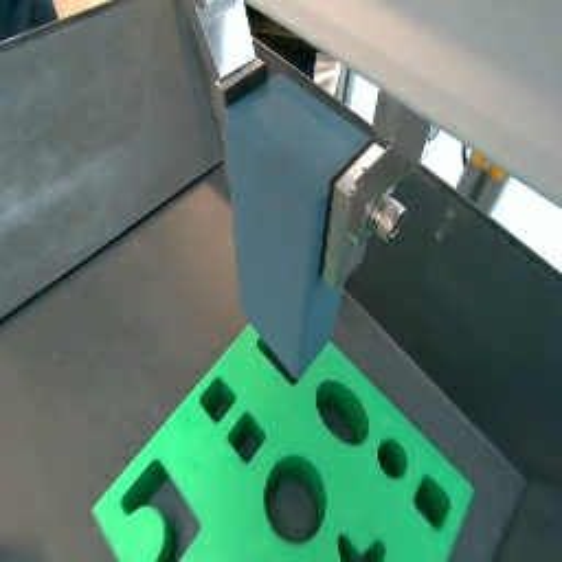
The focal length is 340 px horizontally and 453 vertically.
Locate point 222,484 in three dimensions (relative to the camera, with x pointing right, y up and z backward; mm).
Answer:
(-44, -130, -291)

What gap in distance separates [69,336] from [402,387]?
391 millimetres

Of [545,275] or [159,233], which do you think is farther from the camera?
[159,233]

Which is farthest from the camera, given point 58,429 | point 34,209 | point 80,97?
point 80,97

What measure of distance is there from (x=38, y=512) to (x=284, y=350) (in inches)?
11.81

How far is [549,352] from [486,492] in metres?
0.124

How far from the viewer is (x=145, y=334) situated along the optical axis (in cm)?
40.7

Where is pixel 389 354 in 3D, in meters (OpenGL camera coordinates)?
(0.137, -0.066, -0.406)

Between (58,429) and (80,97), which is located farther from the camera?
(80,97)

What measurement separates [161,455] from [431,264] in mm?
298

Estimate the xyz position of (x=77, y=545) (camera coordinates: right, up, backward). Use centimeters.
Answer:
(-18.0, -18.1, -31.0)

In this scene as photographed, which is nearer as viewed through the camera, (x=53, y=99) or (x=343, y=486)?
(x=343, y=486)

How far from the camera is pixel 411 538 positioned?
10.88 inches

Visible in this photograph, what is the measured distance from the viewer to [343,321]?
0.424m

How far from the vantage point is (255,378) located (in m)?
0.334

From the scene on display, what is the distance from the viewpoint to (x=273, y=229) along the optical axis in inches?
5.46

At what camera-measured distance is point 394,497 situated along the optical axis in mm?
290

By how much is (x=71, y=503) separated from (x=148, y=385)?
0.349 ft

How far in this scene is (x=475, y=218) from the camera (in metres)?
0.314

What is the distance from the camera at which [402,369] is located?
39.8 centimetres

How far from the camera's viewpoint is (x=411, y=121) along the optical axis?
95mm

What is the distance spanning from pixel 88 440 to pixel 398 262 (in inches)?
14.17

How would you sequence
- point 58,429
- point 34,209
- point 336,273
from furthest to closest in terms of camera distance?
point 34,209, point 58,429, point 336,273
